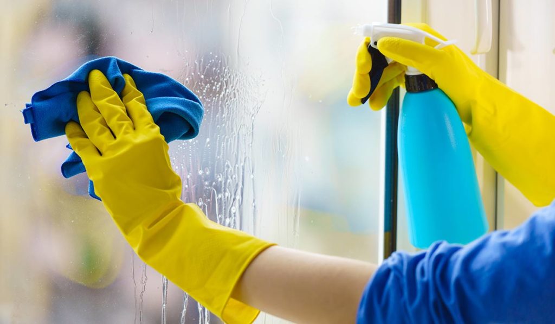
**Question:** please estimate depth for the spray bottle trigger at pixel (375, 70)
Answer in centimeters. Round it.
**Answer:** 95 cm

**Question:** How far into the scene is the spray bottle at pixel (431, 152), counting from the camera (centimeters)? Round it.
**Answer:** 92 cm

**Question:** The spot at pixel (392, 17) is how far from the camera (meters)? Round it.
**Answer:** 1.20 m

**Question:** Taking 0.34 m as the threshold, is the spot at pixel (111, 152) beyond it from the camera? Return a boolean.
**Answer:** True

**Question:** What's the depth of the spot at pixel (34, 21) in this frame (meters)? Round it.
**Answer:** 0.89 m

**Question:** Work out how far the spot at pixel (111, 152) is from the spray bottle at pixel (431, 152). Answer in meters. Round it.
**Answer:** 0.38 m

